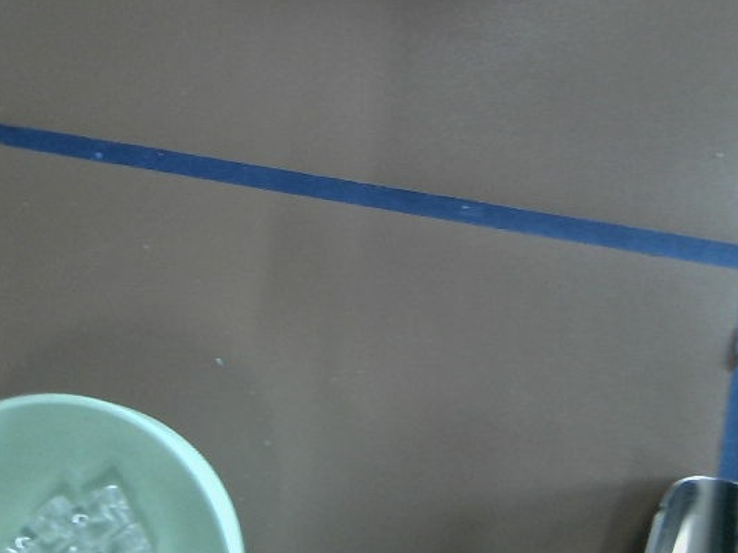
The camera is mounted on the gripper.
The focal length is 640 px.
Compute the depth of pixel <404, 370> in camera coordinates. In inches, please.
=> Around 10.5 inches.
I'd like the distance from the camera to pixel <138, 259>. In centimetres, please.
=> Around 28.3 centimetres.
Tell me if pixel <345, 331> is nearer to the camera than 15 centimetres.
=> No.
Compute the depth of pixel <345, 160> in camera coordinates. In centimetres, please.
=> Around 27.8 centimetres.
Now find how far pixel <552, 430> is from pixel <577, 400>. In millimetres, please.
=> Around 16 millimetres.
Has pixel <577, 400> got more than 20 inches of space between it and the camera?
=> No.
